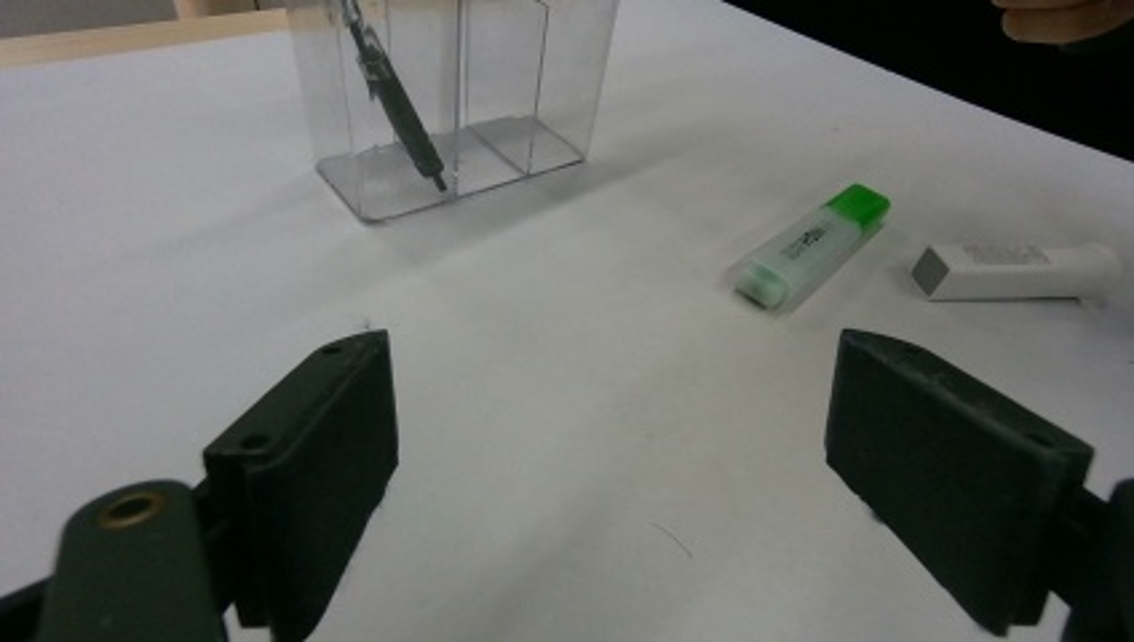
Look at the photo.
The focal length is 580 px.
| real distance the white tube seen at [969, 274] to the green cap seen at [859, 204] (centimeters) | 6.0 |
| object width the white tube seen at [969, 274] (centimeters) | 2.3 |
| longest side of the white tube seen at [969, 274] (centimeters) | 9.6 |
